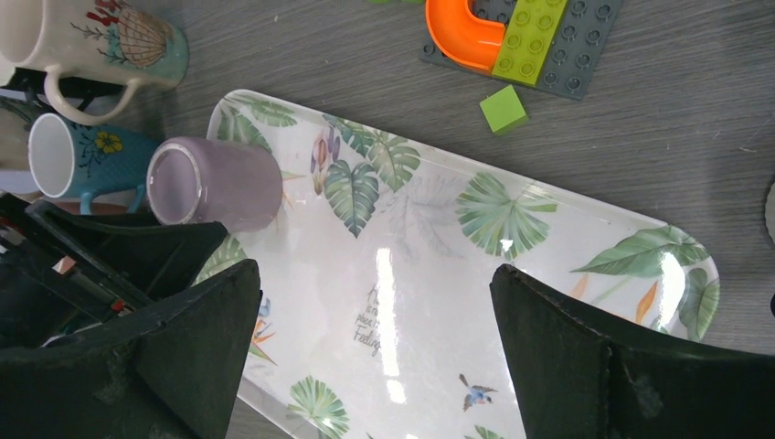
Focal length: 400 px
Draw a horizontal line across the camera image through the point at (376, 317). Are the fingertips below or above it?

Above

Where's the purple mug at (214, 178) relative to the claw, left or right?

Left

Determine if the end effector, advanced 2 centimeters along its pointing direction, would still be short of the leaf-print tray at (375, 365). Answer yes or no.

Yes

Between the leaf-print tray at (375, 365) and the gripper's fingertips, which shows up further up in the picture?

The gripper's fingertips

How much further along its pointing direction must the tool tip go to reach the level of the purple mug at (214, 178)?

0.156 meters

